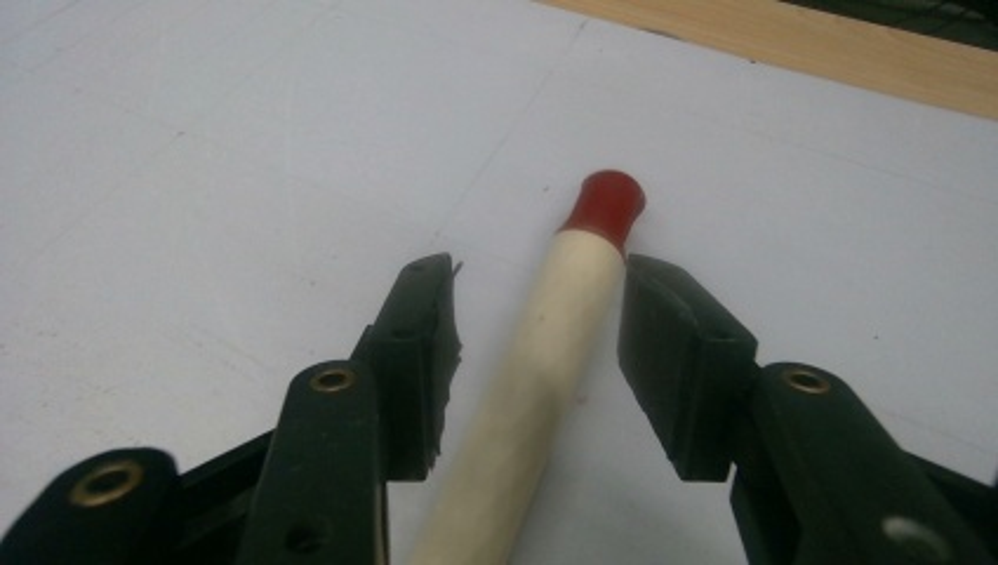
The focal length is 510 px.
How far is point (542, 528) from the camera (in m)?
0.13
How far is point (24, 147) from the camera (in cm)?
20.3
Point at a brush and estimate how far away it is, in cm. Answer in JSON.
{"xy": [530, 389], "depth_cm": 12.9}
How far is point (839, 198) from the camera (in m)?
0.19
